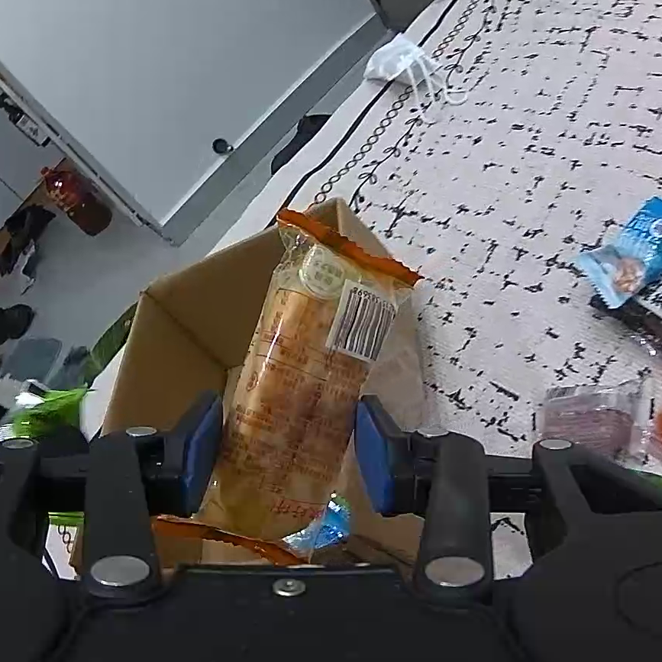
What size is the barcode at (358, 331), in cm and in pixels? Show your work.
Real size ≈ 1.6 cm
Endpoints: (351, 355), (372, 290)
Size in pixels = √((372 − 351)² + (355 − 290)²) = 68 px
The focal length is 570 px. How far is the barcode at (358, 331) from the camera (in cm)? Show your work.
Distance = focal length × real size ÷ size in pixels = 570 × 1.6 ÷ 68 = 13.4 cm
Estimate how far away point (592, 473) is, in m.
0.076
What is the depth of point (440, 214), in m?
0.383
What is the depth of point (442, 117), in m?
0.449
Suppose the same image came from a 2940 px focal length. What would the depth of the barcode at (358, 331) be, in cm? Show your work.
Distance = focal length × real size ÷ size in pixels = 2940 × 1.6 ÷ 68 = 69.2 cm
